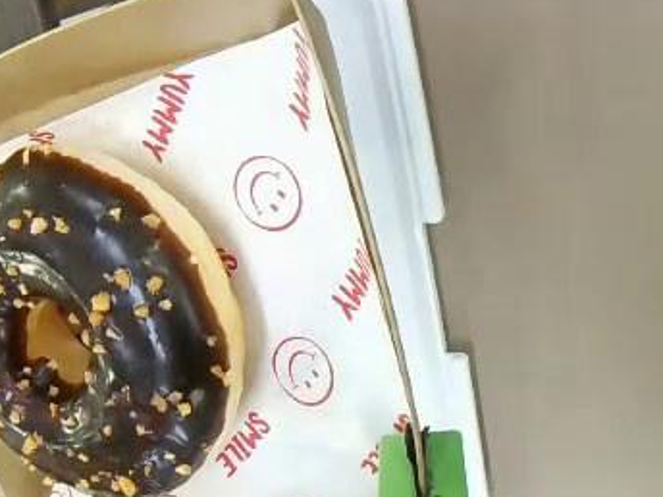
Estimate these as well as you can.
<question>Is the camera more than 10 in away from the spot at pixel x=282, y=205? Return a boolean.</question>
<answer>False</answer>
<question>Does the spot at pixel x=588, y=12 appear closer to the camera than the spot at pixel x=596, y=484 in this picture? Return a boolean.</question>
<answer>True</answer>
<question>Range to the spot at pixel x=480, y=449? Roughly is fine.</question>
<answer>Approximately 20 in.</answer>
